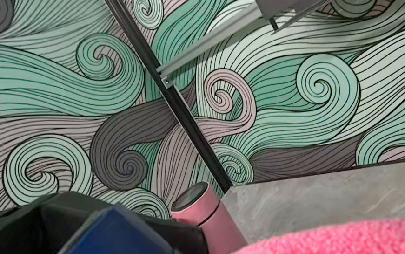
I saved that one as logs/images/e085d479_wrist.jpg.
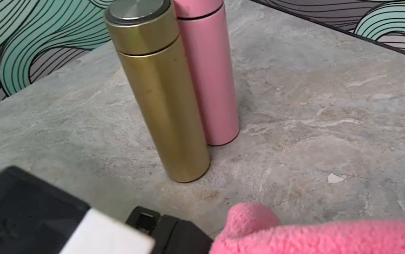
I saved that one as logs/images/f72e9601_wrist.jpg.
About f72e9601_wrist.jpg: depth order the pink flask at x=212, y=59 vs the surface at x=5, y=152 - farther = the surface at x=5, y=152
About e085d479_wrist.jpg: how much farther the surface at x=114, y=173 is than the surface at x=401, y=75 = 29.5 cm
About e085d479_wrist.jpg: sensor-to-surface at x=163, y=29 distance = 87.2 cm
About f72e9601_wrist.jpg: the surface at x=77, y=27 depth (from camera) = 74.8 cm
